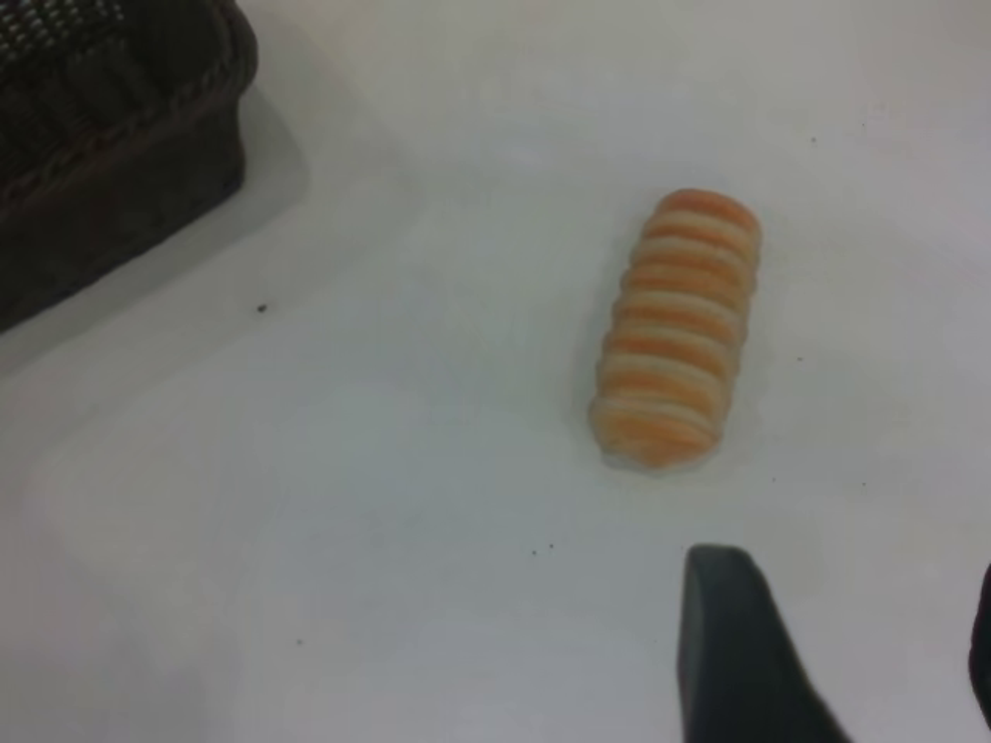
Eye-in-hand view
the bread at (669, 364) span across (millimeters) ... 62
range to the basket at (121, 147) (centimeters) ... 43.4
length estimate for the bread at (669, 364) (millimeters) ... 142
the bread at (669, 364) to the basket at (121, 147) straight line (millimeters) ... 269
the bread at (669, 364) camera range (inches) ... 17.0
